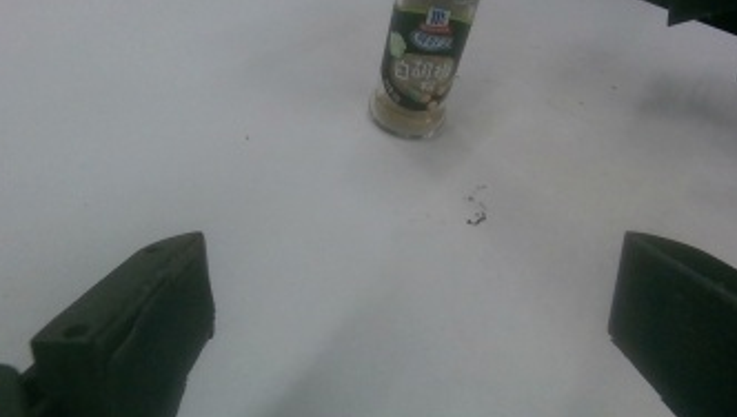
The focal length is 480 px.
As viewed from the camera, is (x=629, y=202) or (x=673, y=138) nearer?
(x=629, y=202)

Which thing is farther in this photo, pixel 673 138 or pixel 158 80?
pixel 673 138

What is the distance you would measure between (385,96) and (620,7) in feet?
1.161

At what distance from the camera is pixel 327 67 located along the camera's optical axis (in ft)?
0.965

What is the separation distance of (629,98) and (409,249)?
0.773 feet

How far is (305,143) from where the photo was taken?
23.8 centimetres

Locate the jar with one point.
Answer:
(427, 54)

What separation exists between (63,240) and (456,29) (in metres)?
0.181

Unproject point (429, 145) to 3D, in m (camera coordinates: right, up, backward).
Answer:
(0.032, 0.033, -0.256)

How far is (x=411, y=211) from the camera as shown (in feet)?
0.709

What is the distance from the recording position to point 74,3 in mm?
293

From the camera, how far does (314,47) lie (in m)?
0.309

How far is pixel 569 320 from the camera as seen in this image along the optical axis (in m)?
0.188

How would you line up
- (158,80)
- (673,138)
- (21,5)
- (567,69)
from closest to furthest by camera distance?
(158,80) < (21,5) < (673,138) < (567,69)

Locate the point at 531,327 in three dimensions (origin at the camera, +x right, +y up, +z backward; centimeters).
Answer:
(6.2, -4.5, -18.3)

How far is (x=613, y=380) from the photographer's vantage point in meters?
0.172

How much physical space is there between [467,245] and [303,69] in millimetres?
150

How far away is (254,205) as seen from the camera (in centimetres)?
20.1
